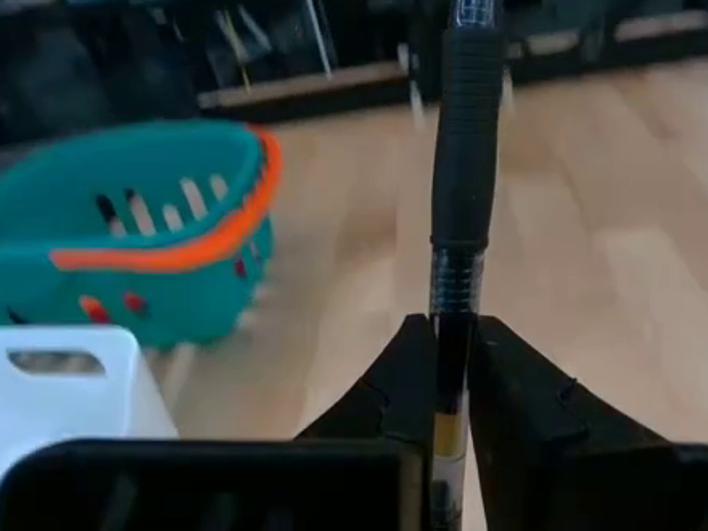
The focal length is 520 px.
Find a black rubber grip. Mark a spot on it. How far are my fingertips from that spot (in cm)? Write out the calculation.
Where the fingertips would meet: pixel (448, 337), depth ≈ 11.0 cm
Black rubber grip: pixel (472, 45), depth ≈ 9.0 cm
Ahead = object depth − fingertip depth = 9.0 − 11.0 = -2.0 cm
Right of the fingertips ≈ 0.2 cm
Down from the fingertips ≈ -5.4 cm
Total distance = √(ahead² + right² + down²) = √((-2.0)² + 0.2² + (-5.4)²) = 5.8 cm
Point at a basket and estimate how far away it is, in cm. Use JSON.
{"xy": [132, 271], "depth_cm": 28.1}
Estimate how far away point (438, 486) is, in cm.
9.4
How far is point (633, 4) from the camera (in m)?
0.571
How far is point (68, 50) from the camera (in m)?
3.002
